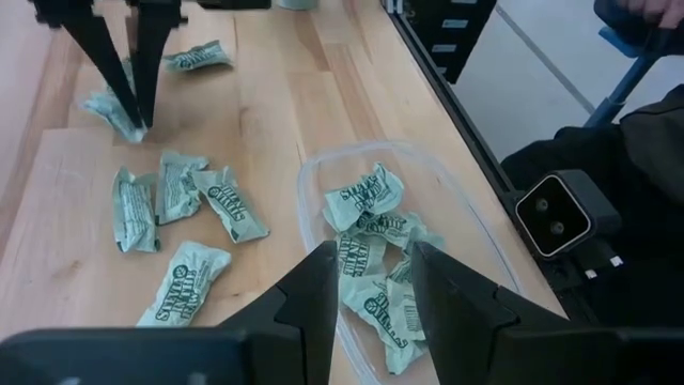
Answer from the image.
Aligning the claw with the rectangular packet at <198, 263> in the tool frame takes 9.3cm to the left and 4.7cm down.
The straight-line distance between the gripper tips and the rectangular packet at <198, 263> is 12.7cm.
